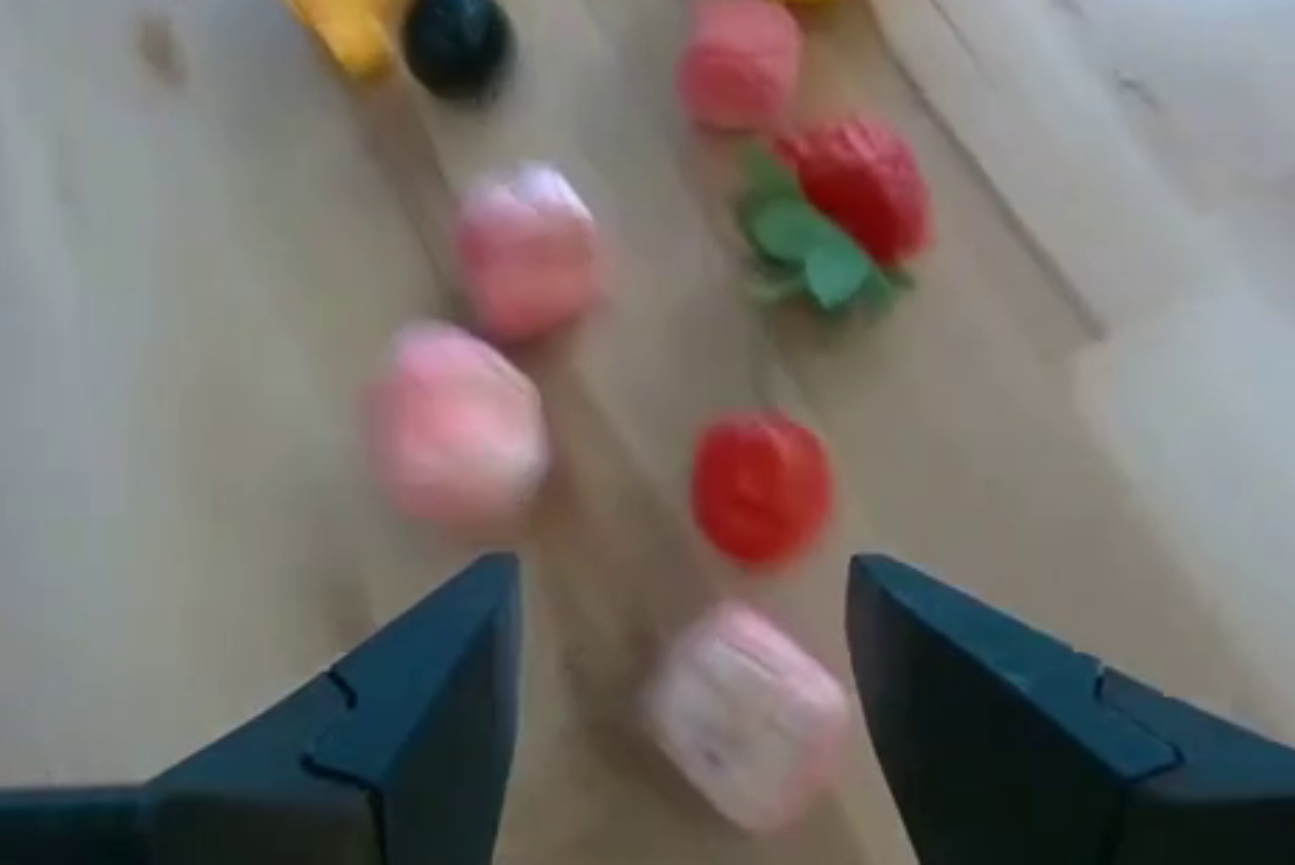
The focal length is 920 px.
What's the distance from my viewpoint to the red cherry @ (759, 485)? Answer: 0.148 metres.
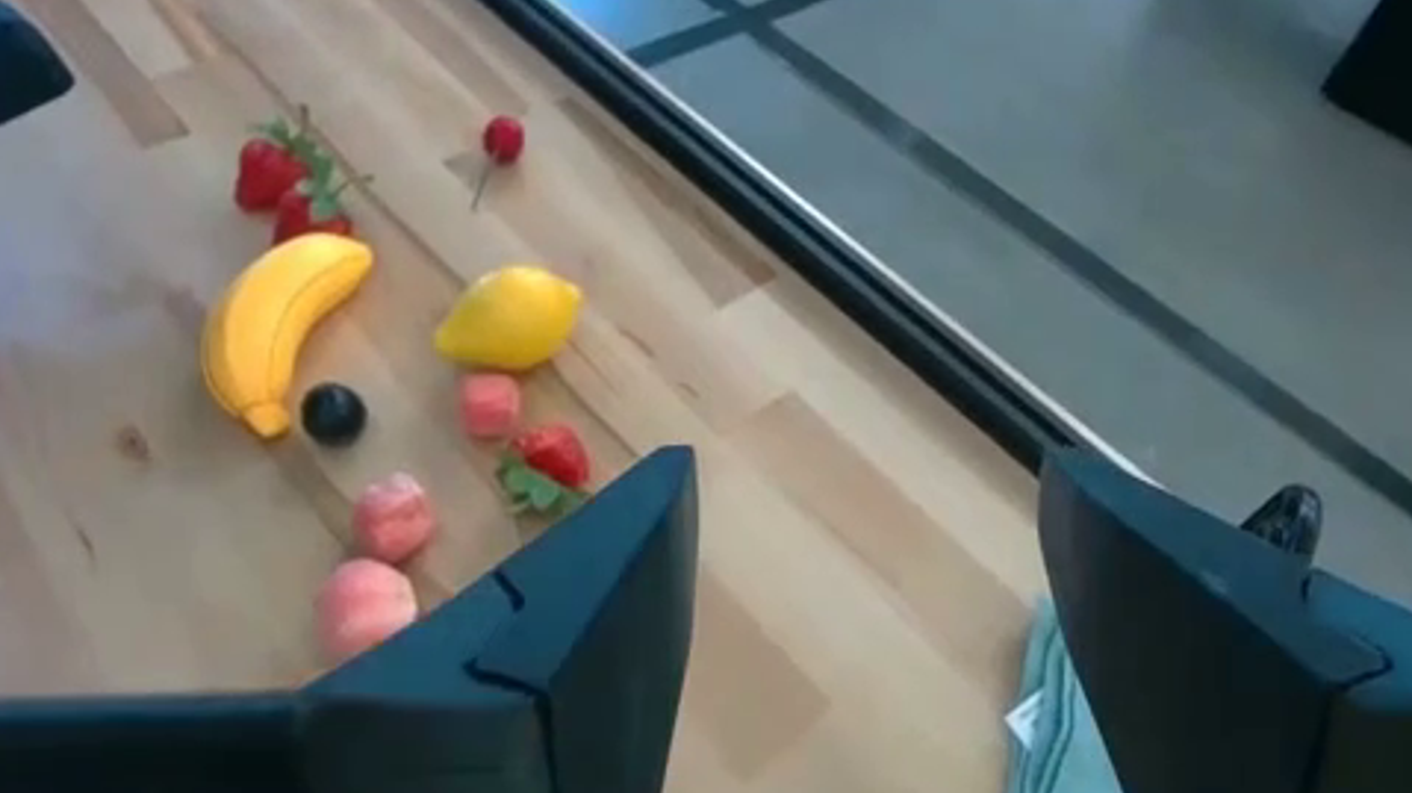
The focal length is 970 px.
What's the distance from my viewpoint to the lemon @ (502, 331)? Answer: 0.392 metres.
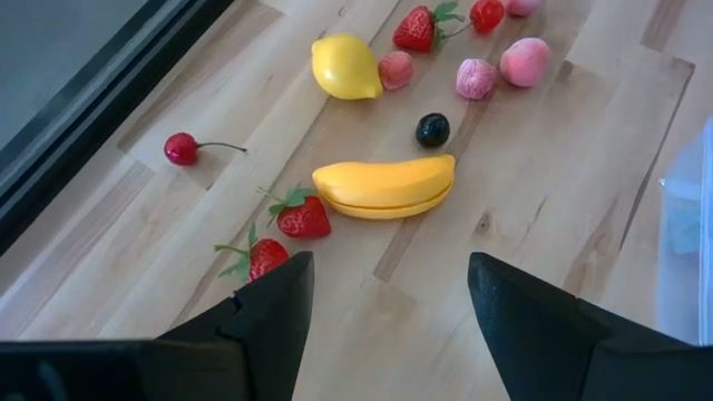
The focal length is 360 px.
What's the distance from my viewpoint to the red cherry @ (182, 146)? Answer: 0.253 metres.
